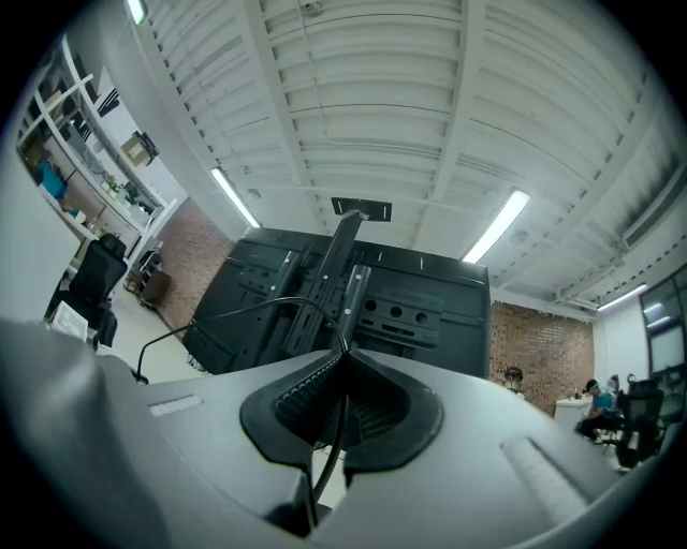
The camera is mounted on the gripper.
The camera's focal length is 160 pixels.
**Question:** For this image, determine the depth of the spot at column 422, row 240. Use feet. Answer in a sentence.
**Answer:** Measured from the camera, the spot at column 422, row 240 is 6.6ft away.

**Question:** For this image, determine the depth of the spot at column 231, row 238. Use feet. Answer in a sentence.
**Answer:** Measured from the camera, the spot at column 231, row 238 is 10.5ft away.

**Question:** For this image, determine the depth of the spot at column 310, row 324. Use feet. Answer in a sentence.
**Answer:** Measured from the camera, the spot at column 310, row 324 is 1.3ft away.

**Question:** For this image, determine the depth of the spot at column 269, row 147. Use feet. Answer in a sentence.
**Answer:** Measured from the camera, the spot at column 269, row 147 is 5.0ft away.

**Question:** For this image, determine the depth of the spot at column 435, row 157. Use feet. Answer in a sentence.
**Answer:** Measured from the camera, the spot at column 435, row 157 is 3.8ft away.

